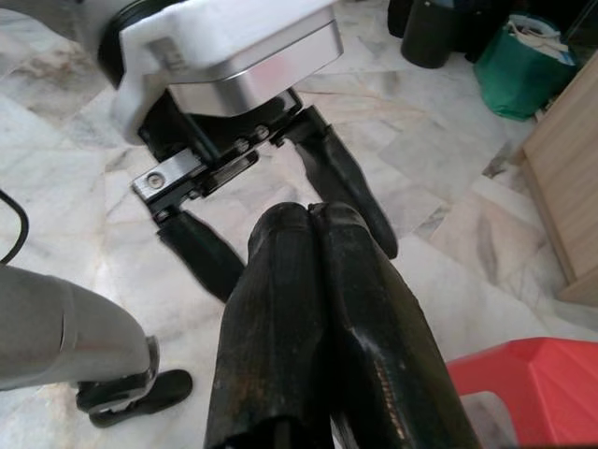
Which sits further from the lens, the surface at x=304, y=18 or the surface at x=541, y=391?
The surface at x=541, y=391.
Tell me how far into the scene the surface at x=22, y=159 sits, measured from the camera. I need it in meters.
1.090 m.
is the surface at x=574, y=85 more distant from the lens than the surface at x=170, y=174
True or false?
True.
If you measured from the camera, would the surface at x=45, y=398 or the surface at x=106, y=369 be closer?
The surface at x=106, y=369.
